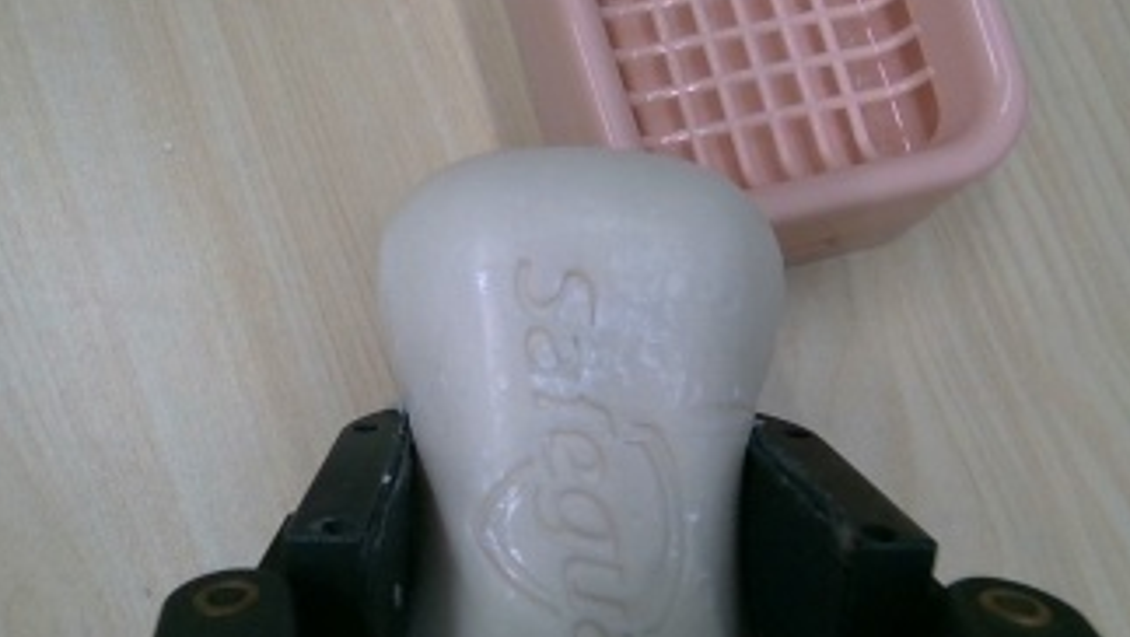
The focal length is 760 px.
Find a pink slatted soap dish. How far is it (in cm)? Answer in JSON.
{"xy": [785, 96], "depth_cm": 16.0}
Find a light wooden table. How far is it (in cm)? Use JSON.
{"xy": [19, 341], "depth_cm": 15.8}
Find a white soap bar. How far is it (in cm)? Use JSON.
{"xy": [578, 498], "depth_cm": 6.7}
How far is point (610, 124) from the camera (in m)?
0.138
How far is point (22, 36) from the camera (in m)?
0.166
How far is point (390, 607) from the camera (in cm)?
7.0
